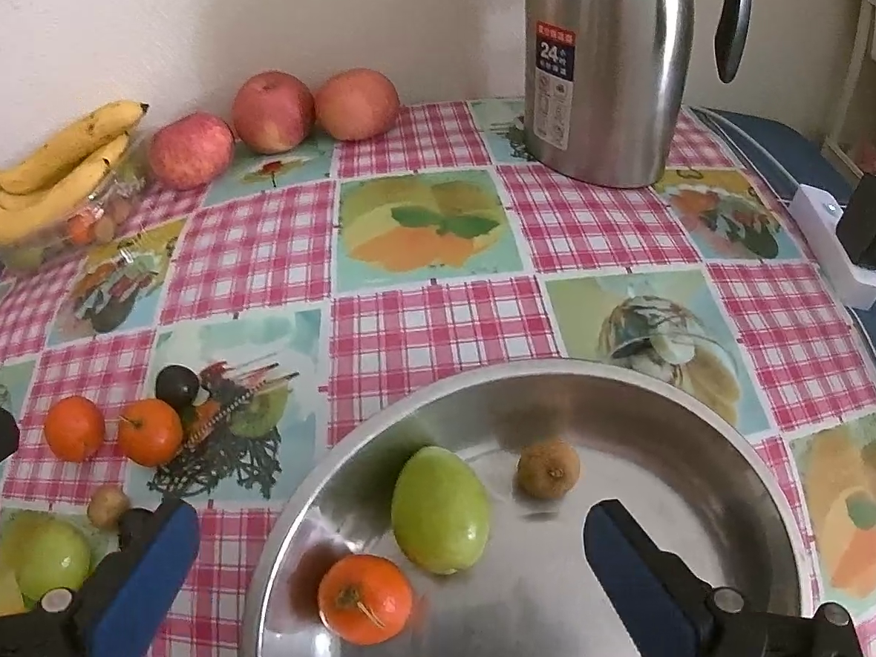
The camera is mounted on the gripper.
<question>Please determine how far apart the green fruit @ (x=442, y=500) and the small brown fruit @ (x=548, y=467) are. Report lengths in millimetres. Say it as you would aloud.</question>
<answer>forty-eight millimetres</answer>
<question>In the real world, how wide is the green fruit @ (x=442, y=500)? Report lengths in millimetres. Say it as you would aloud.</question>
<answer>thirty-eight millimetres</answer>
